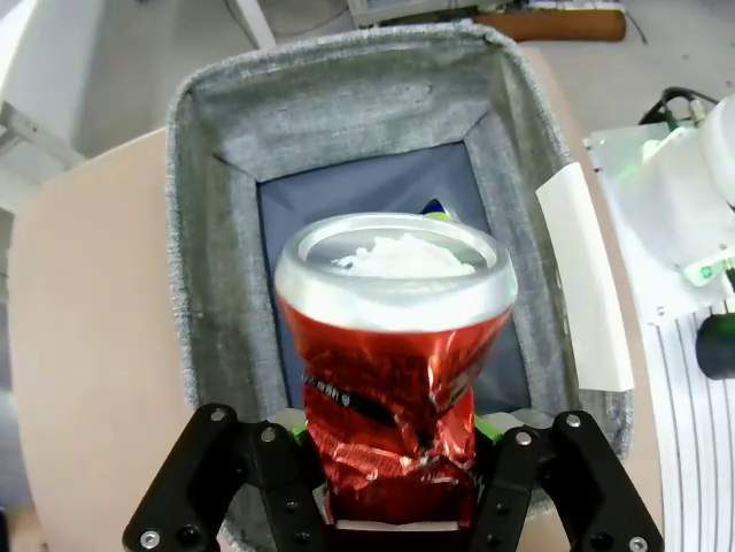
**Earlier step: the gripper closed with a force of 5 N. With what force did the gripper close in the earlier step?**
The gripper closed with a force of 5 N.

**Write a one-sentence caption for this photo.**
A robot gripper holds a crumpled can above a fabric-lined basket on a table.

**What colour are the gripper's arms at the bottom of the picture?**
Black

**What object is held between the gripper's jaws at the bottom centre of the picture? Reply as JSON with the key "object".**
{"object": "can"}

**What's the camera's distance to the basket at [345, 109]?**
The basket at [345, 109] is at a depth of 0.285 meters.

